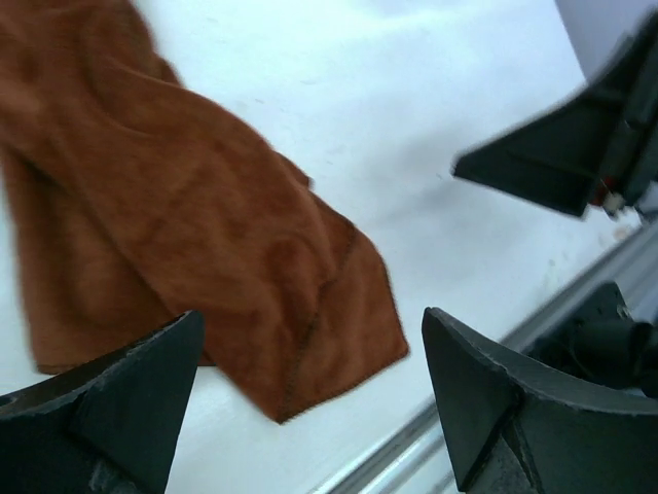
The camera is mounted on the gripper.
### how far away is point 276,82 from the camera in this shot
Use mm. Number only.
305

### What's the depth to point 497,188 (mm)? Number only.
245

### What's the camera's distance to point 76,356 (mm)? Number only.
204

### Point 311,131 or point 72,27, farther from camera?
point 311,131

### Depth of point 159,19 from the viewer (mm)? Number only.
271

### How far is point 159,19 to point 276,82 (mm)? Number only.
87

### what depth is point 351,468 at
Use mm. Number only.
286

